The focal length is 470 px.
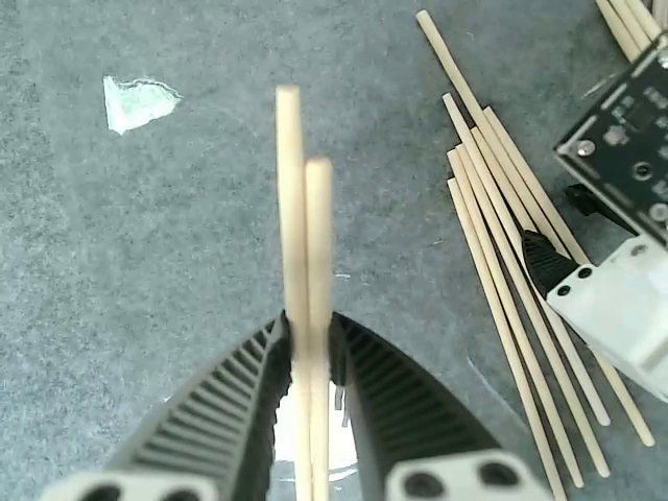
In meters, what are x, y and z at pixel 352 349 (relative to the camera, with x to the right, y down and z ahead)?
(0.005, 0.024, 0.114)

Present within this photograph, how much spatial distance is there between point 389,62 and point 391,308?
0.13 m

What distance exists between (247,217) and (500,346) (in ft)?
0.51

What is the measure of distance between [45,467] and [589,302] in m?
0.32

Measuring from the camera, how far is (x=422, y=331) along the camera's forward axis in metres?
0.26

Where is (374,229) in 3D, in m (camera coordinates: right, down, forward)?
(0.023, -0.012, 0.258)

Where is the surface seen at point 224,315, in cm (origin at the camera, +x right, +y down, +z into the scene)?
(-6.2, 3.7, 27.2)

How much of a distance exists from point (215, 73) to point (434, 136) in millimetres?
124

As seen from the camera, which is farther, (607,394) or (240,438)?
(607,394)

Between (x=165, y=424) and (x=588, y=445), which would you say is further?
(x=588, y=445)

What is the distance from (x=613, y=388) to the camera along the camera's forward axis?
25.3cm

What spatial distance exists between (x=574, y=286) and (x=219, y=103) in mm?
199

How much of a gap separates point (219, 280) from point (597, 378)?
0.21m

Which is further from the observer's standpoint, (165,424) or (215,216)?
(215,216)

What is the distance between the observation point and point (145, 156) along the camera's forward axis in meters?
0.27

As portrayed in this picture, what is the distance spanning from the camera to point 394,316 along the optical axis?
0.26 m

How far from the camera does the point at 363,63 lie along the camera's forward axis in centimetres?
25.1

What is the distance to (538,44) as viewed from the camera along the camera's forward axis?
241 mm

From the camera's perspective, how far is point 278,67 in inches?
10.08

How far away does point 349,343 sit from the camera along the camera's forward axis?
0.12 meters

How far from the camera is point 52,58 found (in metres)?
0.27
